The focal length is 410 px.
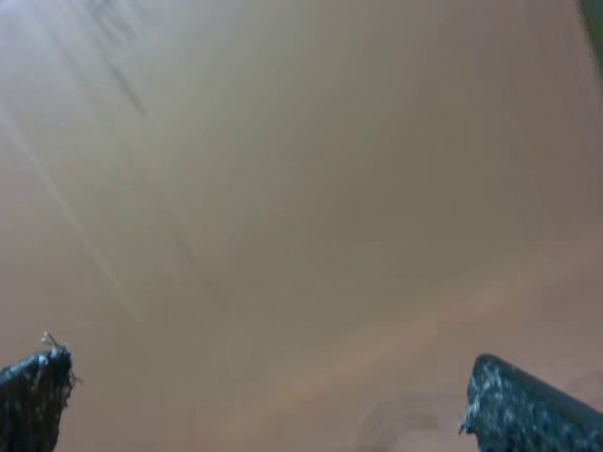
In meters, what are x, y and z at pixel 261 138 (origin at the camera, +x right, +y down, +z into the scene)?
(-0.062, -0.134, 0.624)

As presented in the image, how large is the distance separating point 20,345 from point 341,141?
0.655m

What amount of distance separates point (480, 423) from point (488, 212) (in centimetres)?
63.0

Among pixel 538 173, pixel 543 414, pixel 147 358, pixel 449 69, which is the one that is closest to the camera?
pixel 543 414

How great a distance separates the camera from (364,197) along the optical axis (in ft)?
2.143

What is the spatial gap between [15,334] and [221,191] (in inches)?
17.72

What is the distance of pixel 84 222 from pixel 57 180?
8.0 cm

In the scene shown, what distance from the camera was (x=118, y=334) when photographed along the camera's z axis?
68.7 centimetres

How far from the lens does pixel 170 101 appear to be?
23.79 inches

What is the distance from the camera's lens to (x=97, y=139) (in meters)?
0.612

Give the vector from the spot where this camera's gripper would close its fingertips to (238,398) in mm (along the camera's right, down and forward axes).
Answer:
(-106, 273, 623)

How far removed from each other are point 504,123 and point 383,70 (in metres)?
0.201

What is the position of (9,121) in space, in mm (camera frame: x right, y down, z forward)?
(-455, -164, 598)

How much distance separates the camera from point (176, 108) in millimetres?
607

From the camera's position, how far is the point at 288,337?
2.303 ft

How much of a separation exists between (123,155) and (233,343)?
1.188 ft

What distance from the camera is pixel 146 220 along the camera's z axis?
0.644 metres

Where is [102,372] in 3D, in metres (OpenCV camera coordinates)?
(-0.355, 0.261, 0.701)

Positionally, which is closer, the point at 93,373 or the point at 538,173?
the point at 538,173

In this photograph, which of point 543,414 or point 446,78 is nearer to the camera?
point 543,414

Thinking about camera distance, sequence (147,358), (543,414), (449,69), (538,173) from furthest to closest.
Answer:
(147,358) > (538,173) > (449,69) > (543,414)

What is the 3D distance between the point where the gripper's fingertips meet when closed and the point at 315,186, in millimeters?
560

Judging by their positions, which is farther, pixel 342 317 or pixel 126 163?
pixel 342 317

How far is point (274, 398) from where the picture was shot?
2.187ft

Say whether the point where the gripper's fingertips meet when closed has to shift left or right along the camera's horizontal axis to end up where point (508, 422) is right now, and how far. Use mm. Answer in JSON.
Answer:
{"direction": "right", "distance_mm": 48}

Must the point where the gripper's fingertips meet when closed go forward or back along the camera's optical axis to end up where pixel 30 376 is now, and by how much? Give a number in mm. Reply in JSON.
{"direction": "back", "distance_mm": 19}

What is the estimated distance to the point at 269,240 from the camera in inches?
26.06
